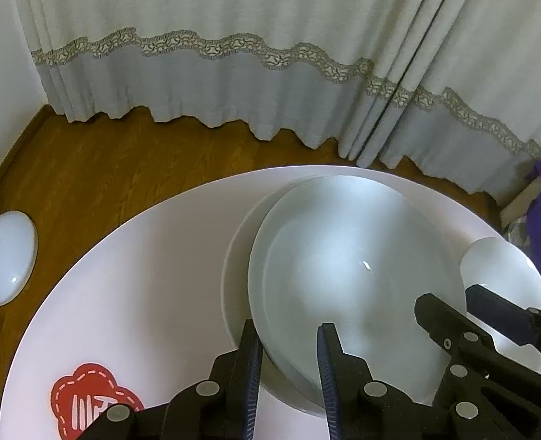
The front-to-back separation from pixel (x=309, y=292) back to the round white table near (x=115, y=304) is 1.4 inches.
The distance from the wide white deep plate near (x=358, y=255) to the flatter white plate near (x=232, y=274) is 3.0 inches.
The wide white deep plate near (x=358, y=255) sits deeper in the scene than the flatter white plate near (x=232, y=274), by 1.4 inches.
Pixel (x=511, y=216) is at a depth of 39.3 inches.
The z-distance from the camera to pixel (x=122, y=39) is 34.0 inches.
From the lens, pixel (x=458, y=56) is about 26.8 inches away.
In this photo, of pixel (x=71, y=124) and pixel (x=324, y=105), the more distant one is pixel (x=71, y=124).
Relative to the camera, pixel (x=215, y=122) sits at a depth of 46.8 inches.
